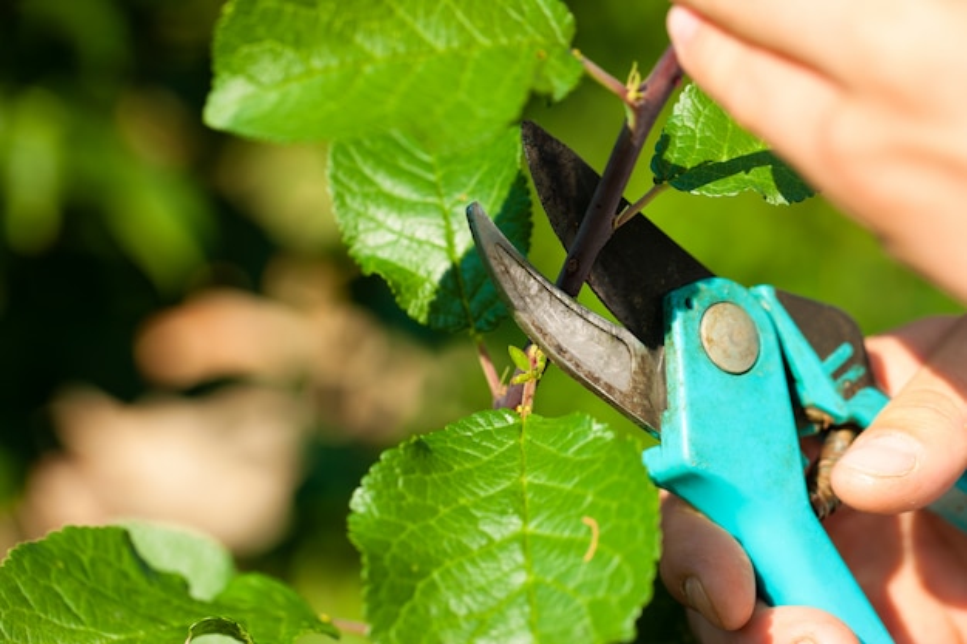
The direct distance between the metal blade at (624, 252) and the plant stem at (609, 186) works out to 4.1 cm.
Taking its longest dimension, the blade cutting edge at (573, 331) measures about 5.7 cm.
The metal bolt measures 1.7 cm across.
